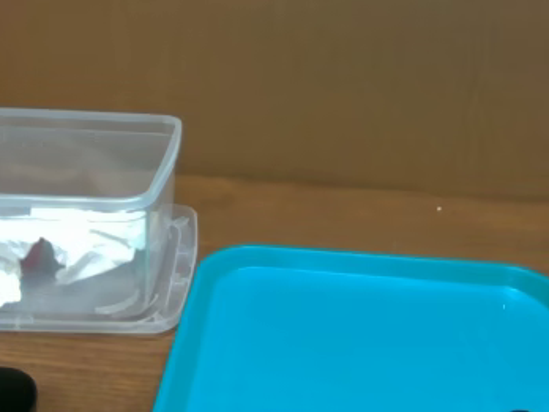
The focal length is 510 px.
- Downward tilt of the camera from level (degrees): 26°
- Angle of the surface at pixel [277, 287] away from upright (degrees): 90°
